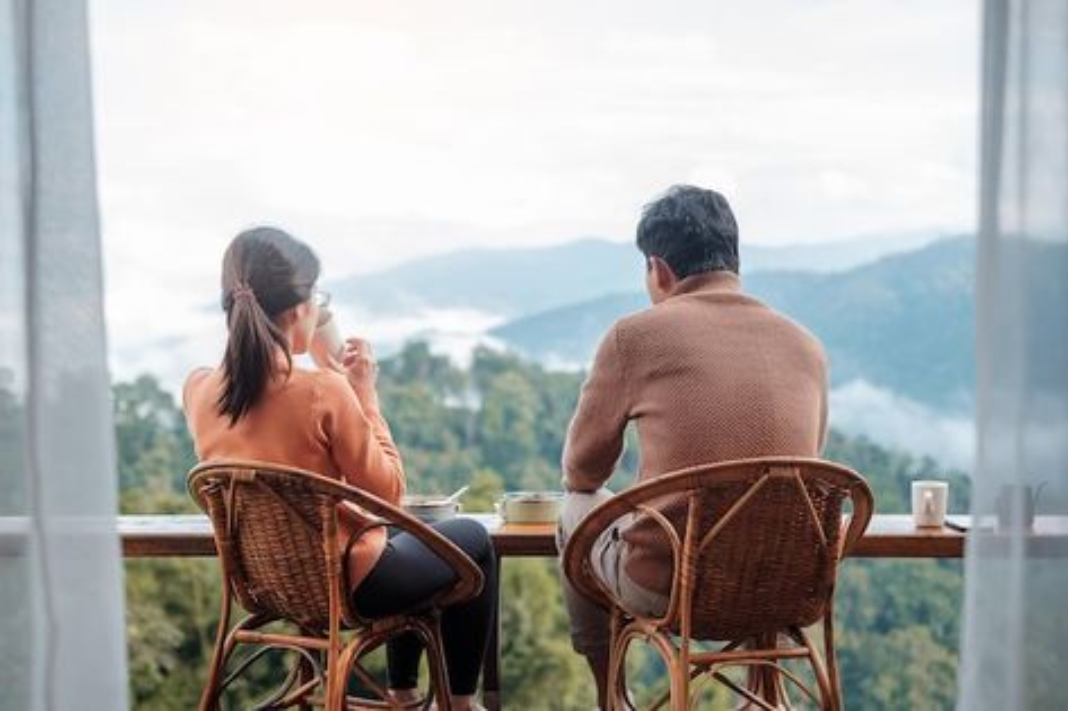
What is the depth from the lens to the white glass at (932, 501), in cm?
293.9
